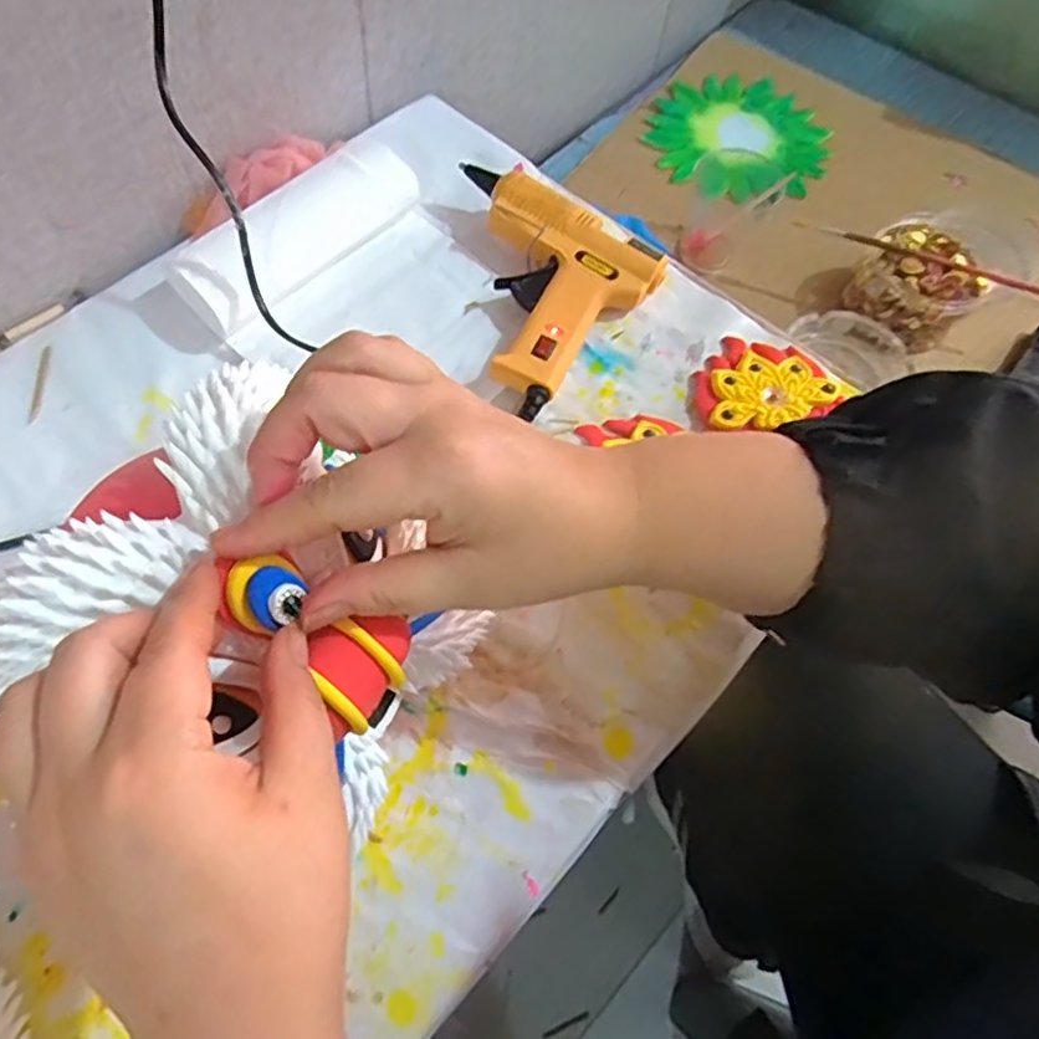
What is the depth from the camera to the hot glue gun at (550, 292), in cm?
44.9
